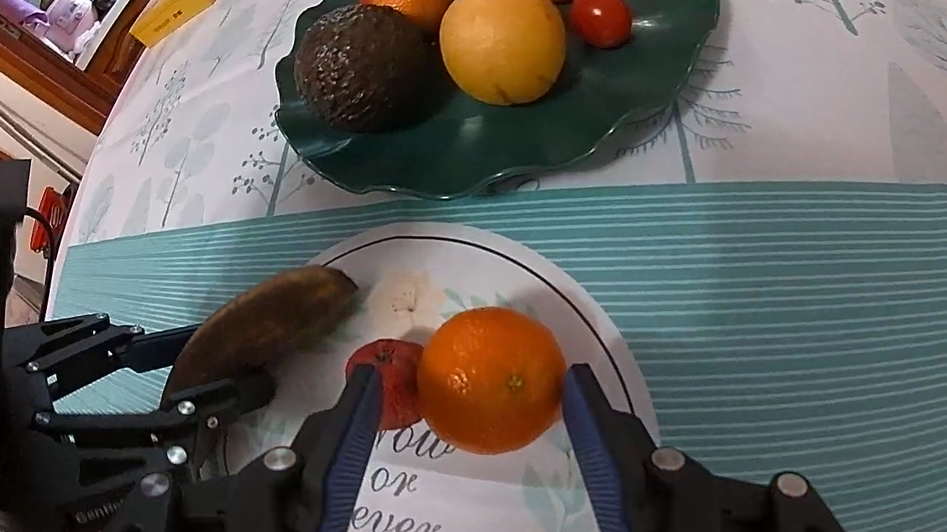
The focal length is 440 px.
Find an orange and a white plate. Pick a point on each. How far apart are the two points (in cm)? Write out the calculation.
Orange: at (491, 378), depth ≈ 11.6 cm
White plate: at (513, 519), depth ≈ 13.5 cm
Gap in the image plane ≈ 6.0 cm
Depth gap = 13.5 - 11.6 = 1.9 cm
Straight-line distance = √(gap in the image plane² + depth gap²) = √(6.0² + 1.9²) = 6.3 cm
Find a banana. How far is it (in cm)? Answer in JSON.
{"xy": [274, 325], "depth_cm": 16.6}
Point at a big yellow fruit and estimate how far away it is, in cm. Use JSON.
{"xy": [503, 44], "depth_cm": 14.9}
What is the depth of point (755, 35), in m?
0.160
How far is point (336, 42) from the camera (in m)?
0.166
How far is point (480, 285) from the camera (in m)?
0.169
